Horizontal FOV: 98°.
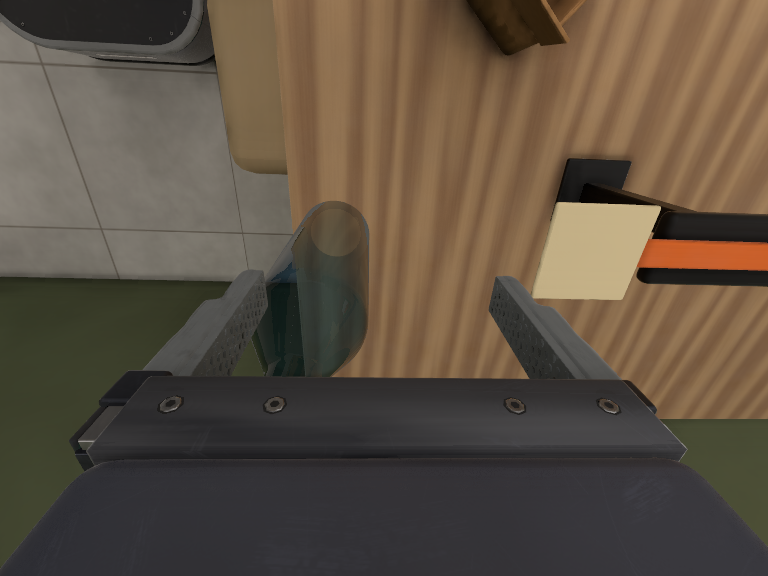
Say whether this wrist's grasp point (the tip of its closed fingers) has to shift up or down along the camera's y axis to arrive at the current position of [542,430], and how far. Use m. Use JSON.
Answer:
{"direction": "down", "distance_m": 0.027}

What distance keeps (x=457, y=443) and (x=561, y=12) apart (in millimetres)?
438

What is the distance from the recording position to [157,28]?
746 mm

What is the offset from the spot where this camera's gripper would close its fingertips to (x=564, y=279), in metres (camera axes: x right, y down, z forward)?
(0.139, -0.008, 0.089)

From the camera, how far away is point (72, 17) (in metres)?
0.73

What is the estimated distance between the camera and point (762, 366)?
0.65m

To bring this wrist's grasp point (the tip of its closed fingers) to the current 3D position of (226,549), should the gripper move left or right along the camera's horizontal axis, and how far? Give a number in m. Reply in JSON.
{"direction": "left", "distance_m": 0.020}

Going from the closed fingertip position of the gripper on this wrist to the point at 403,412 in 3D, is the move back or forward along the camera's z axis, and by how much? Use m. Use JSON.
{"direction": "back", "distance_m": 0.096}

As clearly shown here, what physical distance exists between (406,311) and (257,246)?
88.3cm

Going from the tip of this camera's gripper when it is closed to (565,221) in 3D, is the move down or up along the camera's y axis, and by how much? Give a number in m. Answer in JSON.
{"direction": "up", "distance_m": 0.048}

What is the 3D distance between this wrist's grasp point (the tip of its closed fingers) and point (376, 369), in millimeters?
479

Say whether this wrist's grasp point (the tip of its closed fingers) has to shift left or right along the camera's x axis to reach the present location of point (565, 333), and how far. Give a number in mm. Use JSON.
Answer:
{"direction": "right", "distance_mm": 67}

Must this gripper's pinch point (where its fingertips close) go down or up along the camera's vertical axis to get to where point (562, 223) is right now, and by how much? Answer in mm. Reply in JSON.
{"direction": "up", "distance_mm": 47}

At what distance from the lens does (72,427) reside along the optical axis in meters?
0.69

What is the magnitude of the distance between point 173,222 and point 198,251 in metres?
0.13

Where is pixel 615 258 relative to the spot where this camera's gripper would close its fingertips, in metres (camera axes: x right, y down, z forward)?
(0.173, -0.023, 0.082)

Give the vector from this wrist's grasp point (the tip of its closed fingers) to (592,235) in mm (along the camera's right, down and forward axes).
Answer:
(151, -39, 73)

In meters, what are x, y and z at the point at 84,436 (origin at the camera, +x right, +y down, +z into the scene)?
(-0.064, 0.032, 0.071)

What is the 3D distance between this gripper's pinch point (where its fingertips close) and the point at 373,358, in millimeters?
460

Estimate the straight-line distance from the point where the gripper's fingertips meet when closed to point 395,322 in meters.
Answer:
0.41
